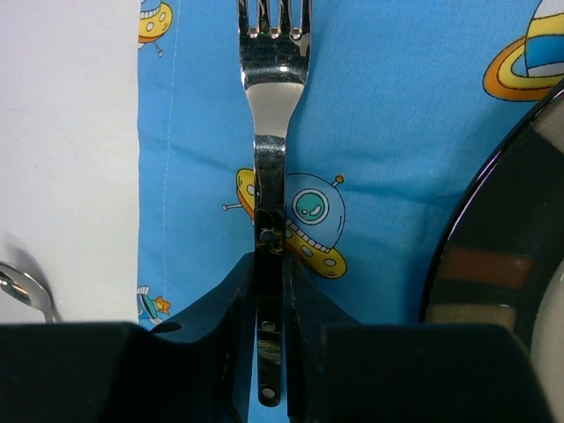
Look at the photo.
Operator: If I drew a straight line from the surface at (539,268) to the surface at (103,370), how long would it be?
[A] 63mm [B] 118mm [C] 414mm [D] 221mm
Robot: B
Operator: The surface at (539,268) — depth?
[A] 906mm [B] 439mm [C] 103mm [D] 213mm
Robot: C
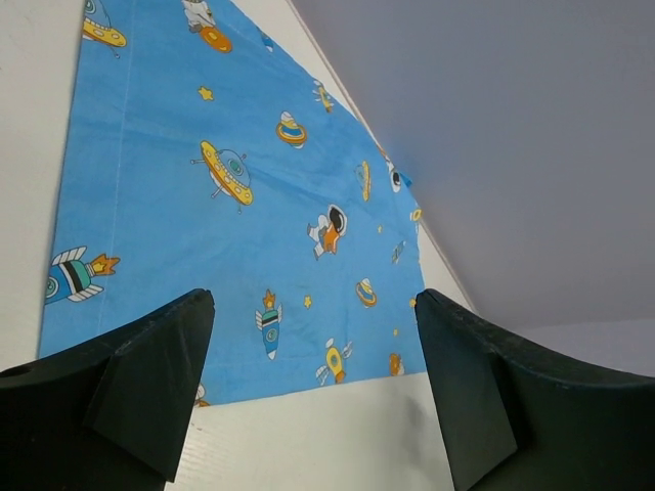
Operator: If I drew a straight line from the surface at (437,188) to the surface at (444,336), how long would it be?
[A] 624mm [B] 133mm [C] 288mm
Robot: A
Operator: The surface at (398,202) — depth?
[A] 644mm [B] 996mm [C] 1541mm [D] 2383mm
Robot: A
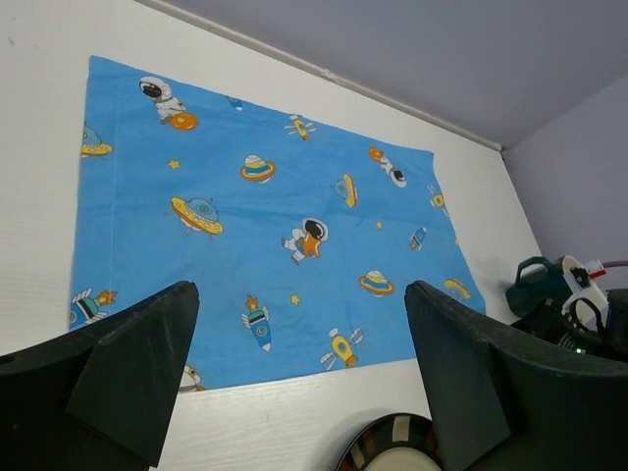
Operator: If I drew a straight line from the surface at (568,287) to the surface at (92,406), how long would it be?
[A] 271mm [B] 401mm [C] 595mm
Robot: C
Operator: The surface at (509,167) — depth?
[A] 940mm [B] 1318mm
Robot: A
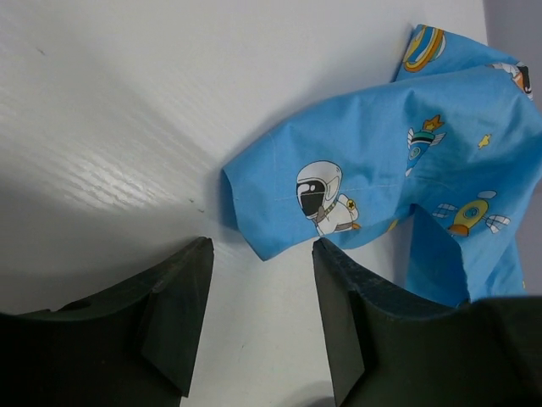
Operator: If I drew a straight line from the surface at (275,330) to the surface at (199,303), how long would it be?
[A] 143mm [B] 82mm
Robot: B
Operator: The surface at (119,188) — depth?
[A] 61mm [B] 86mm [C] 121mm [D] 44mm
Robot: C
